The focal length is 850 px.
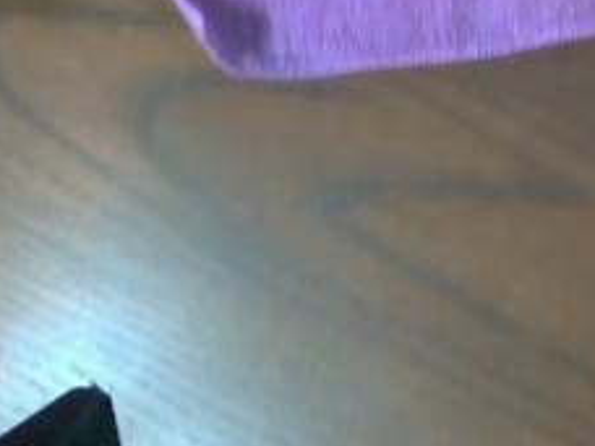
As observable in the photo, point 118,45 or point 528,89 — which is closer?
point 528,89

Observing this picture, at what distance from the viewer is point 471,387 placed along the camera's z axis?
0.35 m

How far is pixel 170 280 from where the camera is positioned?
0.38 metres

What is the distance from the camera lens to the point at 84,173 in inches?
15.35

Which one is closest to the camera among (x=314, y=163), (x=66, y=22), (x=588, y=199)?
(x=588, y=199)

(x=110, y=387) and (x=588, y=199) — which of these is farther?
(x=110, y=387)

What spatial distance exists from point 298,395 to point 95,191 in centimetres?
12.6

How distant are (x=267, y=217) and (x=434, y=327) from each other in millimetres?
85

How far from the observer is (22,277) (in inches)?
15.49

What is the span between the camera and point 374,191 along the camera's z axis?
0.36 m

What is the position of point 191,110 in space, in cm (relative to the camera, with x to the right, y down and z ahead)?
(-4.6, -5.0, 38.1)

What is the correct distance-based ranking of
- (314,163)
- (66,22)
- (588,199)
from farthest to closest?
1. (66,22)
2. (314,163)
3. (588,199)

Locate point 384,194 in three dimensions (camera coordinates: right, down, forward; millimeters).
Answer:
(38, -13, 362)

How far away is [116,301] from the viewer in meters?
0.38

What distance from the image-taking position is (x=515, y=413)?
346 millimetres

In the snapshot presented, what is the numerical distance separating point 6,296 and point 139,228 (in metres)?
0.07

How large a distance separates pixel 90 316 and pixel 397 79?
169 millimetres

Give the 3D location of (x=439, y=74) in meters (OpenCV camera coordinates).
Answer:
(0.062, -0.064, 0.358)

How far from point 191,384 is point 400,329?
9.2 centimetres

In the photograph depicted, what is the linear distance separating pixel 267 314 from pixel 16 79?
0.16 metres

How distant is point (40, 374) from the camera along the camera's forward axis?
38.9 cm

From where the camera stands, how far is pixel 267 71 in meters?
0.37

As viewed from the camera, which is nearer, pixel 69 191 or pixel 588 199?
pixel 588 199
